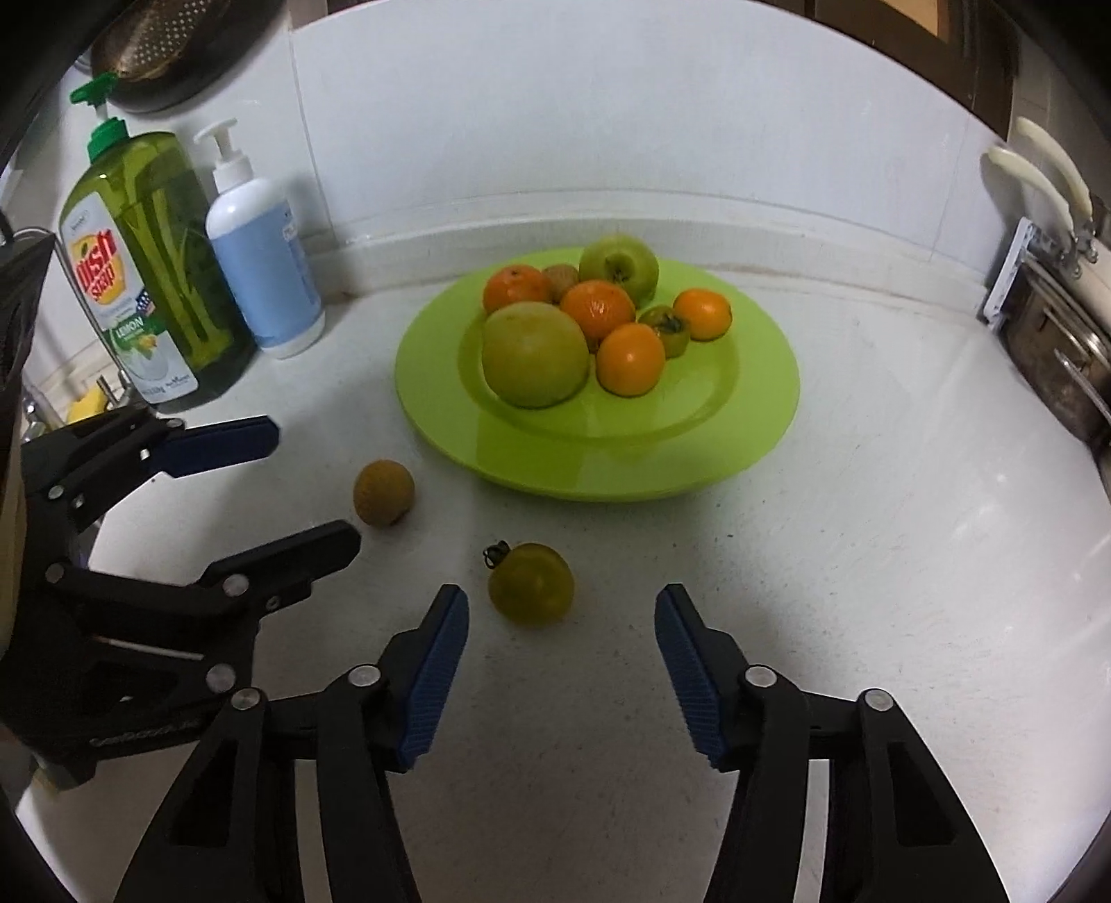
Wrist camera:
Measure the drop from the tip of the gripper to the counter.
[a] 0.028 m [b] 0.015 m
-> a
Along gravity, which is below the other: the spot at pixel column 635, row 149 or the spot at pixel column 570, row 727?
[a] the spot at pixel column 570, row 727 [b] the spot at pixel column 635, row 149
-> a
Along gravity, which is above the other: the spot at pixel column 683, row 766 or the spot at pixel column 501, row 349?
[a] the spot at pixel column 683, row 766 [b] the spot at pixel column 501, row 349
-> b
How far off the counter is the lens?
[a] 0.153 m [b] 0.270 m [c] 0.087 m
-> a
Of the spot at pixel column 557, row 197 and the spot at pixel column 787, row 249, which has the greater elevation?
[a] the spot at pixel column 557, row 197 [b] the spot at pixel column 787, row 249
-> a
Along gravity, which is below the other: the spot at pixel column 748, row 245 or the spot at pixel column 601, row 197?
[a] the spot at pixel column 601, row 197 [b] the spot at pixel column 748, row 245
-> b
